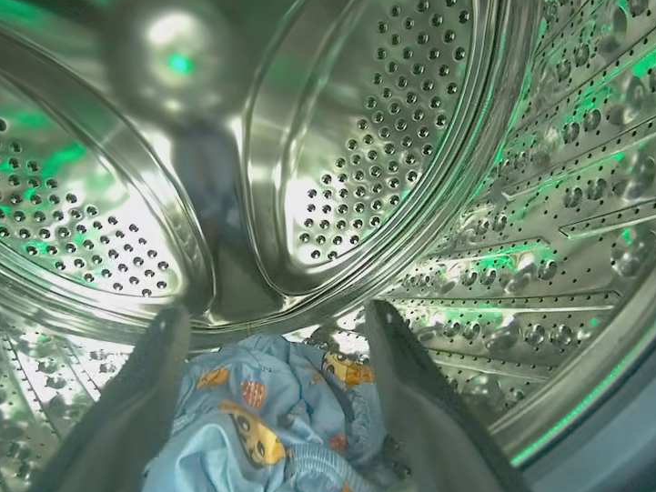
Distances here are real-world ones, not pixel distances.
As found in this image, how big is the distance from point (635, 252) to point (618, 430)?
5.57 inches

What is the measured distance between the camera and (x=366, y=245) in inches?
17.20

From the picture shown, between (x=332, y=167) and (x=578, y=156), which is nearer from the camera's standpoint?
(x=578, y=156)

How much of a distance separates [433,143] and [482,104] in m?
0.049

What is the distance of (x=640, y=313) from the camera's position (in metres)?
0.140

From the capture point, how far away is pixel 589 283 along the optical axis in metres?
0.269

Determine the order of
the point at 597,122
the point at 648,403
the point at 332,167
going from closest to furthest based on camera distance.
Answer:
the point at 648,403, the point at 597,122, the point at 332,167

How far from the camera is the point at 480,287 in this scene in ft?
1.130

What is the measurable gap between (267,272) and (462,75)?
244 mm

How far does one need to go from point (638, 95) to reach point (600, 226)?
7.4cm

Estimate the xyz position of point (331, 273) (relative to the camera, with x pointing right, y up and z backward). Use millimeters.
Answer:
(3, -27, -447)

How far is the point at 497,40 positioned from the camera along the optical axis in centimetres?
35.4

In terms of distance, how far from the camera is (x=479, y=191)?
38.0cm

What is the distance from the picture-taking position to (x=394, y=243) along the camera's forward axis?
439 mm

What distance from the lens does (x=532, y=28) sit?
0.329 metres

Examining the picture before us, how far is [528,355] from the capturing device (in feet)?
0.930

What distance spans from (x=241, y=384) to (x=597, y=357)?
0.214m

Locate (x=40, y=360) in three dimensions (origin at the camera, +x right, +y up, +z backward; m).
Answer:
(-0.226, -0.091, -0.333)

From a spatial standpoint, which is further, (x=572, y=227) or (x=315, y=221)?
(x=315, y=221)

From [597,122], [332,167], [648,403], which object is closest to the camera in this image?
[648,403]

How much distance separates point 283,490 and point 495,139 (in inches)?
11.88

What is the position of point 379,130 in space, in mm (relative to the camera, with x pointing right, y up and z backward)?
(43, 96, -375)

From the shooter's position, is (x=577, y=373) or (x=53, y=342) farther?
(x=53, y=342)
